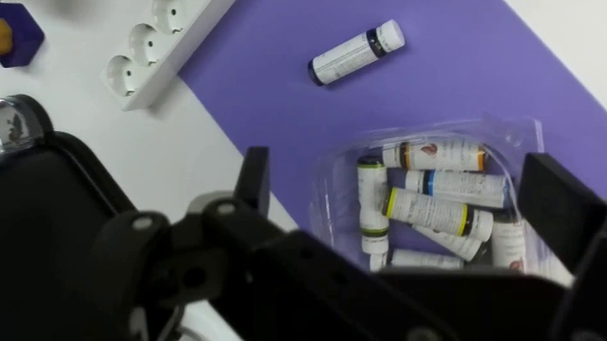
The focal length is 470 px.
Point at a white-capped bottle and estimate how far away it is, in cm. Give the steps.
Position in the image: (459, 186)
Edge pixels: (405, 182), (508, 193)
Size in the image = √((508 − 405)² + (193 − 182)²) = 104 px
Actual size ≈ 7.5 cm
Distance from the camera = focal length × actual size ÷ size in the image = 470 × 7.5 ÷ 104 = 33.9 cm
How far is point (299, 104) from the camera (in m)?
0.422
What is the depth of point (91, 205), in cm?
52.8
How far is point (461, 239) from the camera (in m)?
0.357
